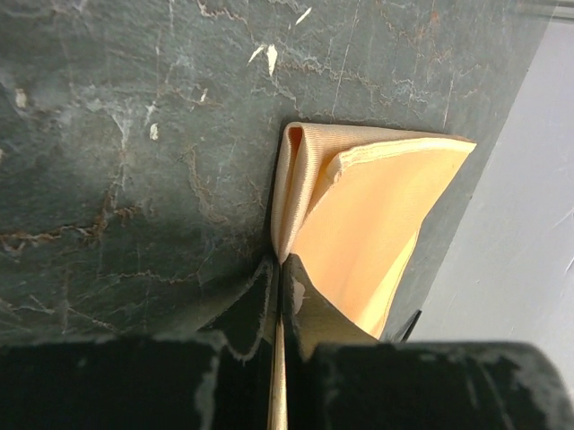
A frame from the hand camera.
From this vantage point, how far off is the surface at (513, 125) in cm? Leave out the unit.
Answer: 62.3
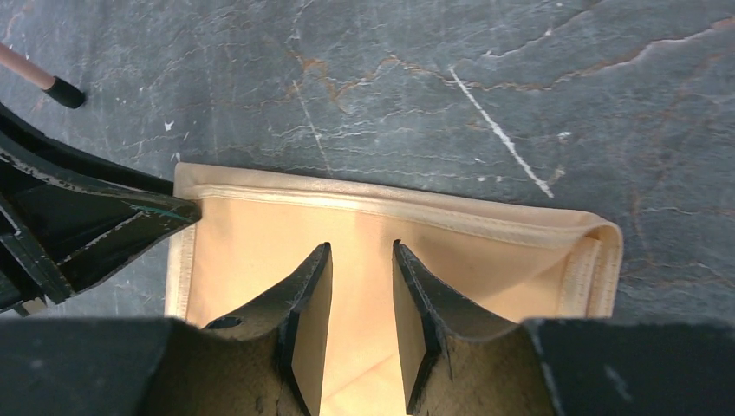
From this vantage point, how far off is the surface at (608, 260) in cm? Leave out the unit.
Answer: 13.3
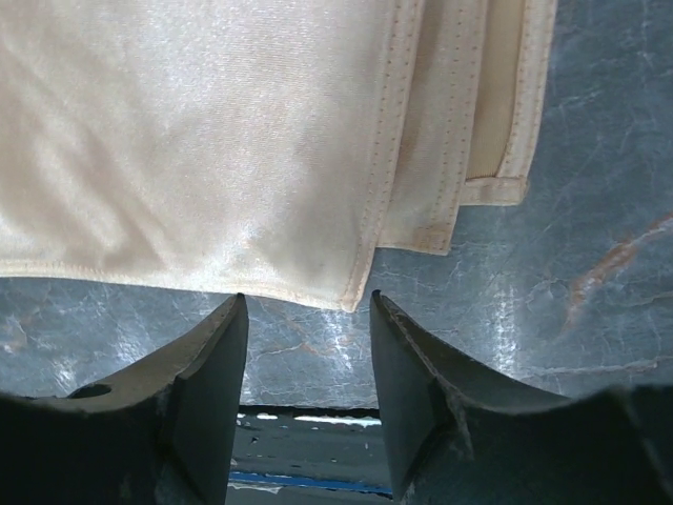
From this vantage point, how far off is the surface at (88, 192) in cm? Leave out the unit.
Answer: 16.4
